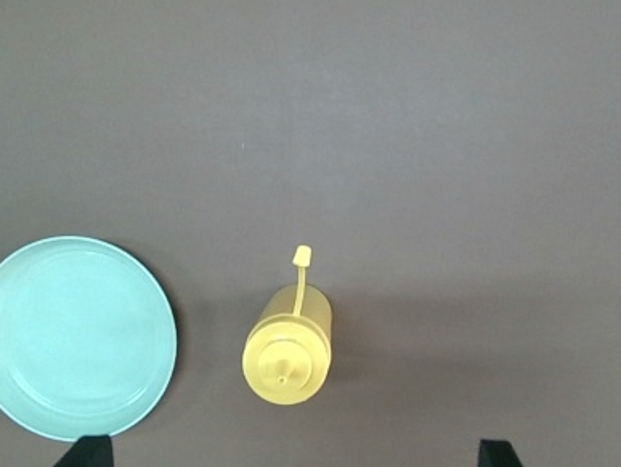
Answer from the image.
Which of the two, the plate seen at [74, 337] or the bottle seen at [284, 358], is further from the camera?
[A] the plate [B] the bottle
[A] the plate
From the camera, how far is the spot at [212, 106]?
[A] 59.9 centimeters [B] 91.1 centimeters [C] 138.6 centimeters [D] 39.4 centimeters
[A] 59.9 centimeters
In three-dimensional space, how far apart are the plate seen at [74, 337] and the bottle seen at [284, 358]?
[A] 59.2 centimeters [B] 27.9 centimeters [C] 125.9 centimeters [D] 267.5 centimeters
[B] 27.9 centimeters
